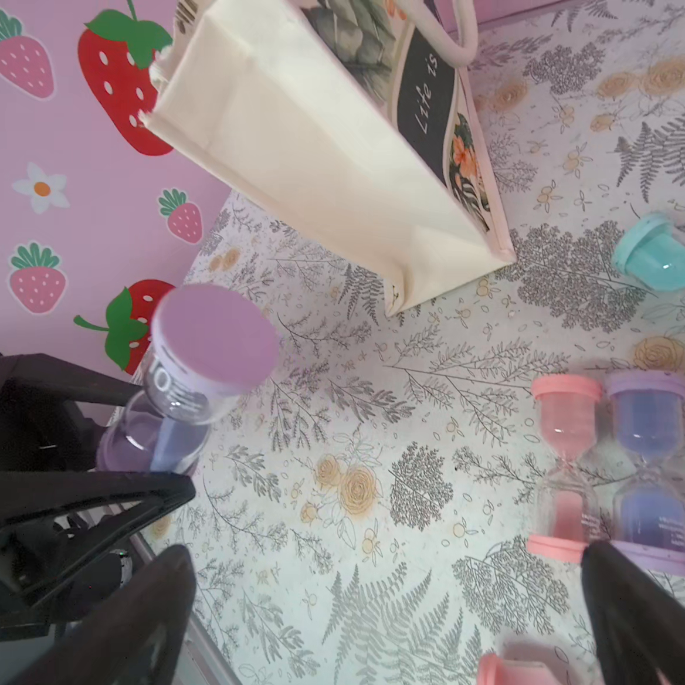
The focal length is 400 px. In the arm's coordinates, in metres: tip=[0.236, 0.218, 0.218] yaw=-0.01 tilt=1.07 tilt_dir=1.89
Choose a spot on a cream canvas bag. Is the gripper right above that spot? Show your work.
Cream canvas bag: at (315, 101)
Spot straight below the gripper: (553, 581)
Offset right in the picture ≈ -0.053 m
Offset up in the picture ≈ 0.234 m
Picture right, in the arm's axes = (cos(yaw), sin(yaw)) = (cos(-0.01), sin(-0.01)) = (1.000, -0.010)
Picture up, in the arm's axes = (-sin(yaw), cos(yaw)) = (0.010, 1.000)
Move = offset right * picture right + offset up * picture up = -0.053 * (1.000, -0.010) + 0.234 * (0.010, 1.000) = (-0.051, 0.235) m
New position = tip + move = (0.236, 0.218) + (-0.051, 0.235) = (0.185, 0.453) m
Distance to move = sqrt((-0.051)^2 + 0.235^2) = 0.240 m
Lined up (within 0.02 m)? 0.240 >= 0.02, so no
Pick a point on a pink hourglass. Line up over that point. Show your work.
Pink hourglass: at (565, 394)
Spot straight below the gripper: (553, 581)
Offset right in the picture ≈ 0.034 m
Offset up in the picture ≈ 0.098 m
Picture right, in the arm's axes = (cos(yaw), sin(yaw)) = (cos(-0.01), sin(-0.01)) = (1.000, -0.010)
Picture up, in the arm's axes = (-sin(yaw), cos(yaw)) = (0.010, 1.000)
Move = offset right * picture right + offset up * picture up = 0.034 * (1.000, -0.010) + 0.098 * (0.010, 1.000) = (0.035, 0.098) m
New position = tip + move = (0.236, 0.218) + (0.035, 0.098) = (0.271, 0.316) m
Distance to move = sqrt(0.035^2 + 0.098^2) = 0.104 m
Lined up already (within 0.02 m)? 0.104 >= 0.02, so no
